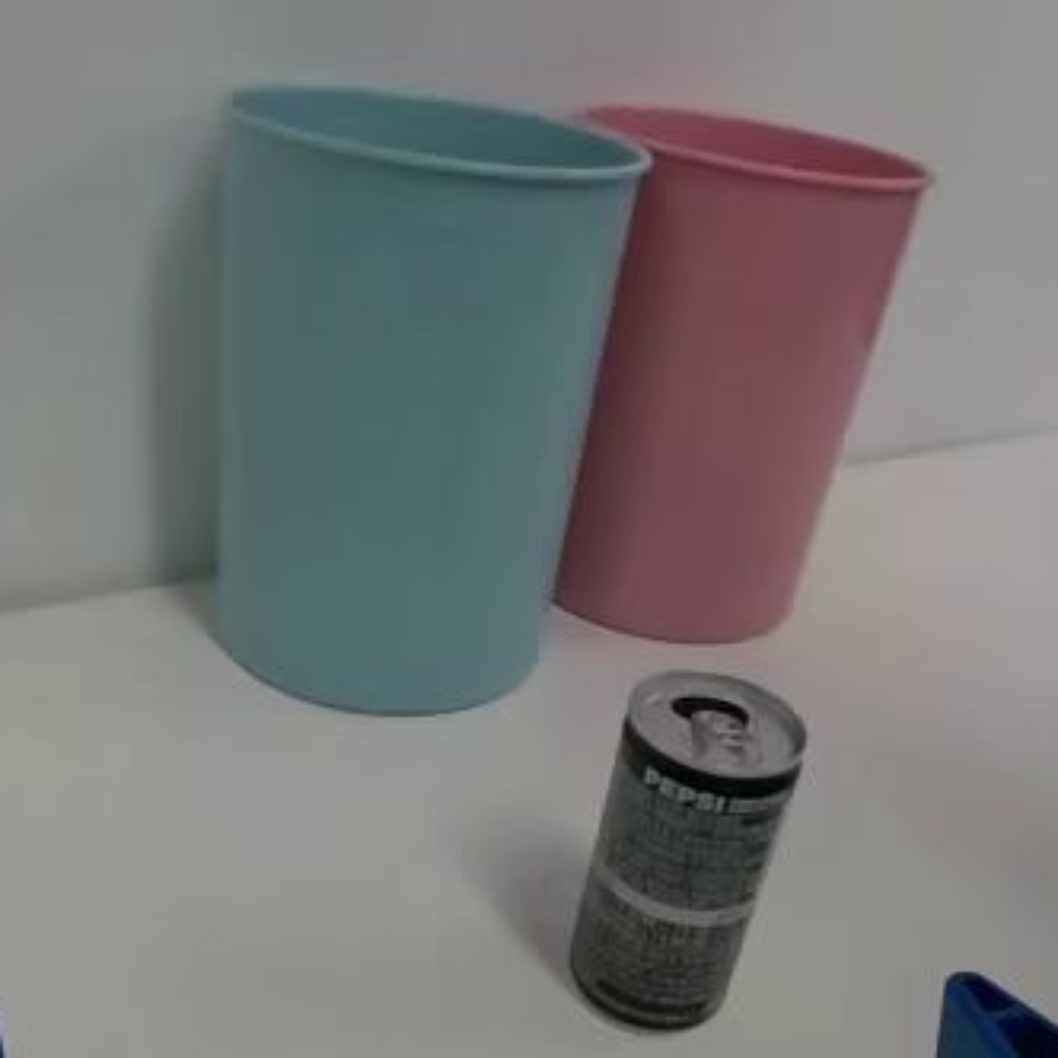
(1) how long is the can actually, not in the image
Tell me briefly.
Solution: Taking its longest dimension, the can measures about 4.5 inches.
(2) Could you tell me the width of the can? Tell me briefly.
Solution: A gripper closing on the can needs an opening of about 2.0 inches.
